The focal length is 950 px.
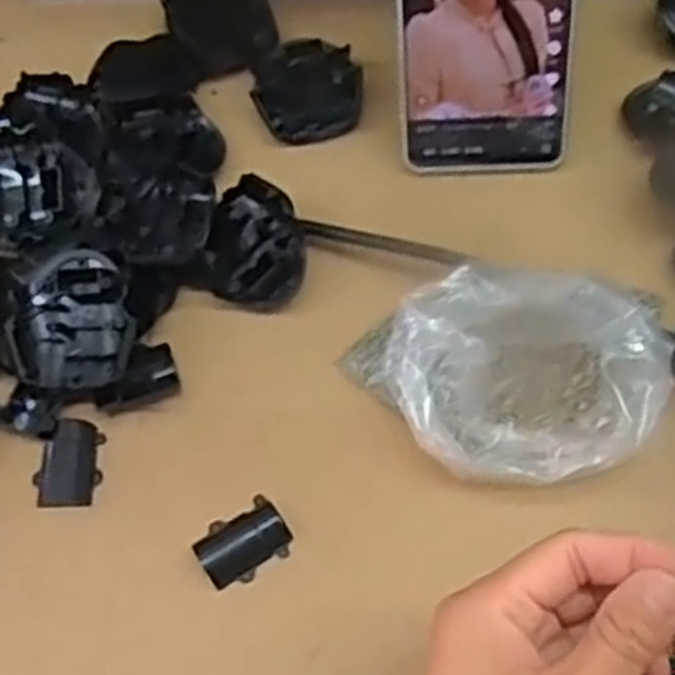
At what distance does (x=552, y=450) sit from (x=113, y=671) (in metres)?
0.197

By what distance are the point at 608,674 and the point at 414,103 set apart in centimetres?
28.2

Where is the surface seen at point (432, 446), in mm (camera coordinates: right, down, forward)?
(39, 45, 390)

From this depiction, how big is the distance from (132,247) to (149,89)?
0.098 meters

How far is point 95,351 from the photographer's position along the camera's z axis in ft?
1.425

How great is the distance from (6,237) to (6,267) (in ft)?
0.064

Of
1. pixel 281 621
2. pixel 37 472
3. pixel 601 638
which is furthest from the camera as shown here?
pixel 37 472

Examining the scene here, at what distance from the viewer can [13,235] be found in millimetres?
464

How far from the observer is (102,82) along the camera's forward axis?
1.610 feet

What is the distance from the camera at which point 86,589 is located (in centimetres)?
39.5

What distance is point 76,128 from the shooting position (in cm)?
49.8

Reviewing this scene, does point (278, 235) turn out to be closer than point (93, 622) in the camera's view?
No

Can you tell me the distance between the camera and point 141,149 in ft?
1.615

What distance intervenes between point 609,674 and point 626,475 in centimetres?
15.2

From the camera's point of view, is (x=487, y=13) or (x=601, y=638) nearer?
(x=601, y=638)

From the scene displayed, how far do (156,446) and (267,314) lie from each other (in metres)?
0.079

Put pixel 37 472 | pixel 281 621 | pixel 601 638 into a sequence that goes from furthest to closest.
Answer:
pixel 37 472 > pixel 281 621 > pixel 601 638

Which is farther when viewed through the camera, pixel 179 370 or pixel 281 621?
pixel 179 370

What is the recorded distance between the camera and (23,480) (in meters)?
0.420

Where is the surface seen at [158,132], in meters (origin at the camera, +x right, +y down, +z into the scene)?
(-0.088, -0.101, 0.494)

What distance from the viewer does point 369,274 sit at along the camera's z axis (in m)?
0.457

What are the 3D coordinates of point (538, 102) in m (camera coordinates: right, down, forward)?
(0.093, -0.108, 0.448)

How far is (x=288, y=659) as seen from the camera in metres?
0.370
